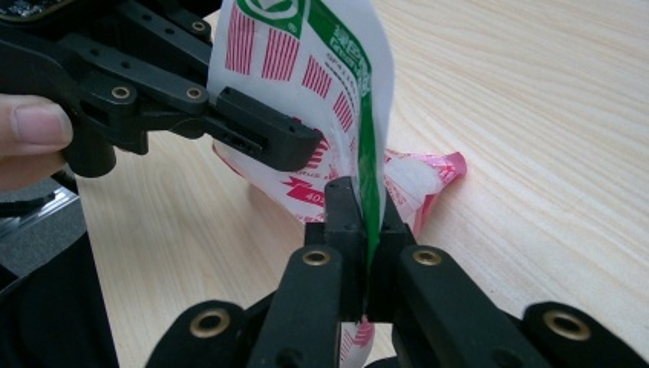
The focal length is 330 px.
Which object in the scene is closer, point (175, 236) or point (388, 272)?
point (388, 272)

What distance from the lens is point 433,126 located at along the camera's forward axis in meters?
0.252

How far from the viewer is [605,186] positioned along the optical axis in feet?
0.659

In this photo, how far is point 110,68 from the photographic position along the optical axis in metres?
0.109

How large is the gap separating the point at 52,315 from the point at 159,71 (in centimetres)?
27.3

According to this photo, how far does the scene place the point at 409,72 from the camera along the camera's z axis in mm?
288

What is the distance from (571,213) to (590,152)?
1.97 inches

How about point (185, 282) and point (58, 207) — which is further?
point (58, 207)

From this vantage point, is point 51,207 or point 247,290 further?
point 51,207

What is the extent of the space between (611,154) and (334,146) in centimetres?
20.0

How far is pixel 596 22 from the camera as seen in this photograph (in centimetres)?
27.7

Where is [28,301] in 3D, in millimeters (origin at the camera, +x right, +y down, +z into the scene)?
(-253, 101, 283)

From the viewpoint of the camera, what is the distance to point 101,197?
0.281 meters

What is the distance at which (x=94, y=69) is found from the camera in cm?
10.8

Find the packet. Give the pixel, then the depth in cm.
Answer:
(306, 62), 10.8 cm

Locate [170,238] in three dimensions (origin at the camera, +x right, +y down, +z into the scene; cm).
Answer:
(-11.3, 4.0, 24.4)

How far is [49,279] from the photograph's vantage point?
0.295 meters

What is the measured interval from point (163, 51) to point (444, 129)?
194 millimetres
